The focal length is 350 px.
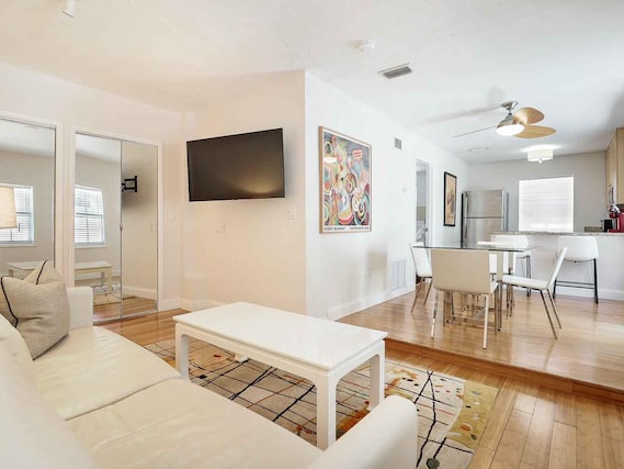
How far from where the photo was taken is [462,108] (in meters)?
4.33

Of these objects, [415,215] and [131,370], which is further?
[415,215]

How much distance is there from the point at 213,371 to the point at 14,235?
2.28m

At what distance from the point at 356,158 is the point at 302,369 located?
2925 millimetres

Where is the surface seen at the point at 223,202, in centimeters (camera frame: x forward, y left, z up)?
(403, 103, 37)

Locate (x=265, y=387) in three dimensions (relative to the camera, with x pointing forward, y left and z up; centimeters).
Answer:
(225, 30, -98)

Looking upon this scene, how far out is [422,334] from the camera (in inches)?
126

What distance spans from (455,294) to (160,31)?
4427 mm

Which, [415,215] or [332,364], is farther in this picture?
[415,215]

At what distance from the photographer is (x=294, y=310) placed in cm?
338

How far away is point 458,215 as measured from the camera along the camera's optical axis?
7.44 meters

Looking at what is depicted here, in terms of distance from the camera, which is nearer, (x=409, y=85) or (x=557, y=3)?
(x=557, y=3)

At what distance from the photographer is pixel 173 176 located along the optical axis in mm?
4323

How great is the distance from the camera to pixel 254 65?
3111mm

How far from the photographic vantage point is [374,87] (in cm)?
367

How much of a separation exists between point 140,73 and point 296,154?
162cm

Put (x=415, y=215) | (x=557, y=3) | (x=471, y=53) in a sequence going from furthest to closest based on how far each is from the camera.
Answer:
(x=415, y=215) → (x=471, y=53) → (x=557, y=3)

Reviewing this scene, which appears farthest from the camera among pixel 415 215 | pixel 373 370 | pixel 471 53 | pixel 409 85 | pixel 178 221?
pixel 415 215

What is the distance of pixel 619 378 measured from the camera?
2314mm

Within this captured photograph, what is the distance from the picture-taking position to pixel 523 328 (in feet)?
11.1

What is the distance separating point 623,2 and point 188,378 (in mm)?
3691

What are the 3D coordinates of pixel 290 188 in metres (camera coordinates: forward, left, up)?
(3.45, 0.22, 0.45)

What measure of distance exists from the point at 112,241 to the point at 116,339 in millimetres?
2340
